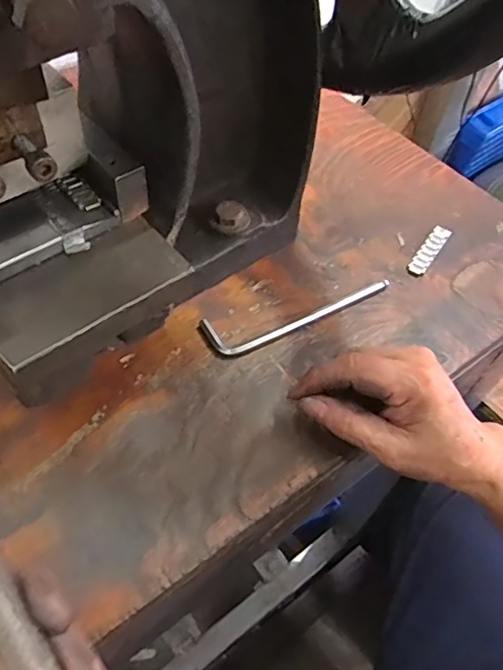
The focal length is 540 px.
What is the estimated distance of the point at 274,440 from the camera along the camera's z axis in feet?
1.097

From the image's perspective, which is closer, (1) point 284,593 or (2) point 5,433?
(2) point 5,433

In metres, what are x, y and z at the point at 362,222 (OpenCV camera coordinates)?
(0.094, -0.096, 0.458)

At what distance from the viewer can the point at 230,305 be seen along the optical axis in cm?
39.2

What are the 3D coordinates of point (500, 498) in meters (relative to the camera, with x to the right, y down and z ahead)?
(0.140, 0.092, 0.312)

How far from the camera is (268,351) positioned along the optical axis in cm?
37.1

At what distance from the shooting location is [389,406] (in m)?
0.300

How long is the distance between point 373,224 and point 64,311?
0.927ft

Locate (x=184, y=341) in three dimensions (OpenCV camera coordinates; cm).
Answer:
(-4.6, 0.5, 36.9)

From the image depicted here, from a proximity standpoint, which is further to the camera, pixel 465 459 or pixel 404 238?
pixel 404 238

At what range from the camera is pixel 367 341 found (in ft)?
1.240

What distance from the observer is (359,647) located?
0.940 metres

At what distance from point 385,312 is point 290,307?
0.226 feet

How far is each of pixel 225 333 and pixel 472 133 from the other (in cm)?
109.8

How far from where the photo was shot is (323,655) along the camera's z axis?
3.057 ft

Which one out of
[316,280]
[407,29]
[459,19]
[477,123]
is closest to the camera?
[459,19]

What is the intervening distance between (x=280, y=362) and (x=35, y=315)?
164mm

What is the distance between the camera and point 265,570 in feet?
2.791

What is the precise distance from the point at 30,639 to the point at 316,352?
247mm

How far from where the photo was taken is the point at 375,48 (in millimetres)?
323

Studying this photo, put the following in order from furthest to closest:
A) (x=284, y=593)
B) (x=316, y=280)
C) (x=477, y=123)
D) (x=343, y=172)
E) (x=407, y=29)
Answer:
(x=477, y=123), (x=284, y=593), (x=343, y=172), (x=316, y=280), (x=407, y=29)

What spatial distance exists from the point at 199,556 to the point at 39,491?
98mm
